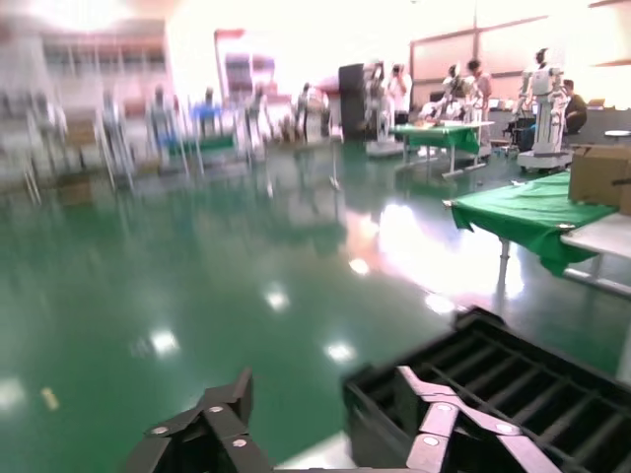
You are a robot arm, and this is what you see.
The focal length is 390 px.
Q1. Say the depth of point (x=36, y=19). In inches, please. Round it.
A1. 226 in.

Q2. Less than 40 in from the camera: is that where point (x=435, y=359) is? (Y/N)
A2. Y.

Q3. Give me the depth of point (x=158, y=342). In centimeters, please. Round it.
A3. 226 cm.

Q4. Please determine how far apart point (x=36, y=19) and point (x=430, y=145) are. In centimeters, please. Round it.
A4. 614 cm.

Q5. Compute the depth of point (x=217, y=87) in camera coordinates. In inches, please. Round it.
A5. 275 in.

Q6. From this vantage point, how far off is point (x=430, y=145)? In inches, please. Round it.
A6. 221 in.

